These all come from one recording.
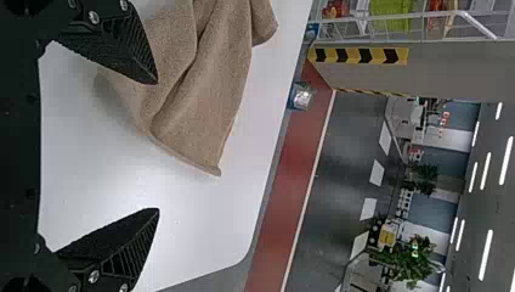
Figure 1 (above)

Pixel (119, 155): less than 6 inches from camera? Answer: No.
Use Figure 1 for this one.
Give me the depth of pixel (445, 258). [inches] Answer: Around 441.4 inches.
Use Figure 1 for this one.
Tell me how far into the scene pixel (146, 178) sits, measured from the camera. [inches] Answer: I'd say 12.4 inches.
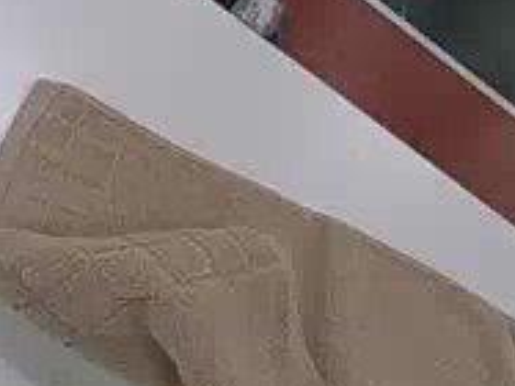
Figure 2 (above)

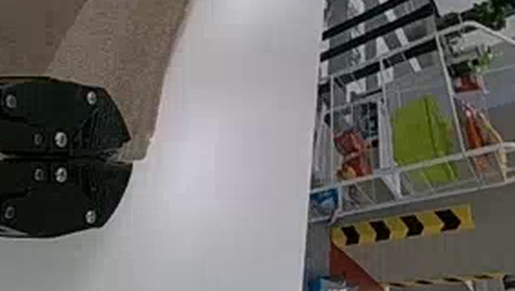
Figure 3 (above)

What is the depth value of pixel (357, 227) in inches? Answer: Pixel (357, 227) sits about 91.6 inches away.
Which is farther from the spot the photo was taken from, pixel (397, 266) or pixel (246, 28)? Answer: Probably pixel (397, 266).
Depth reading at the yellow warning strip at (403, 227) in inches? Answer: Maybe 86.4 inches.
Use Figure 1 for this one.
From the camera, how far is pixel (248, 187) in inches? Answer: Approximately 19.8 inches.
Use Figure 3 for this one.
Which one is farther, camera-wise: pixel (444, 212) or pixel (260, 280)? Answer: Pixel (444, 212), by depth.
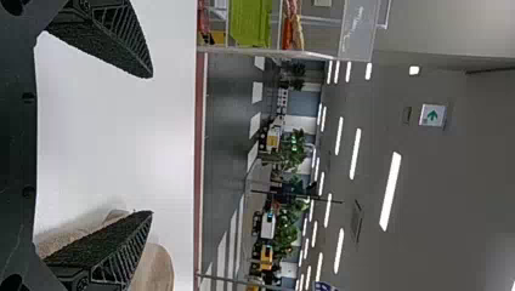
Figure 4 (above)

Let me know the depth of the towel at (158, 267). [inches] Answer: Looks like 17.6 inches.
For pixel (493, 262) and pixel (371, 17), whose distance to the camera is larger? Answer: Pixel (493, 262), it's more distant.
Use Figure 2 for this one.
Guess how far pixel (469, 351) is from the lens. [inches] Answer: 17.9 inches, roughly.
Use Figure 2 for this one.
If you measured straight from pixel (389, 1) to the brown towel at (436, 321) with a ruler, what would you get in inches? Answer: Around 112.9 inches, point to point.
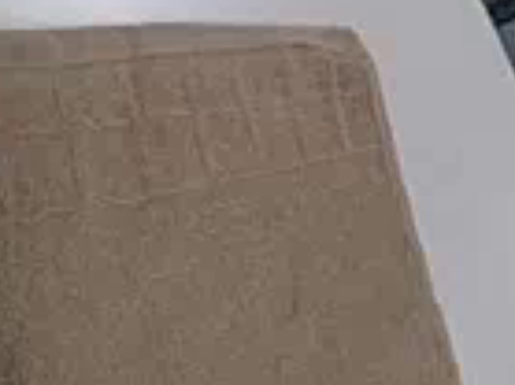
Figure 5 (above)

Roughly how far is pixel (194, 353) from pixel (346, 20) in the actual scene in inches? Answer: They're about 8.1 inches apart.
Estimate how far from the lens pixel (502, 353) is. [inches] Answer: Pixel (502, 353) sits about 17.6 inches away.
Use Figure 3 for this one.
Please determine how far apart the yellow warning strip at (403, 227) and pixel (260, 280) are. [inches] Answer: Around 76.0 inches, point to point.
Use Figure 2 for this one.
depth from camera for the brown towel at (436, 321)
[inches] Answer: Depth: 17.9 inches.
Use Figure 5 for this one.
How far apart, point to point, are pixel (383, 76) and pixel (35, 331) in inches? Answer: Somewhere around 9.5 inches.
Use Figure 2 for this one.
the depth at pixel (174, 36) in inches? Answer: It's 19.2 inches away.
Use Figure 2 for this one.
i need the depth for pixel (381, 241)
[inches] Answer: 19.4 inches from the camera.
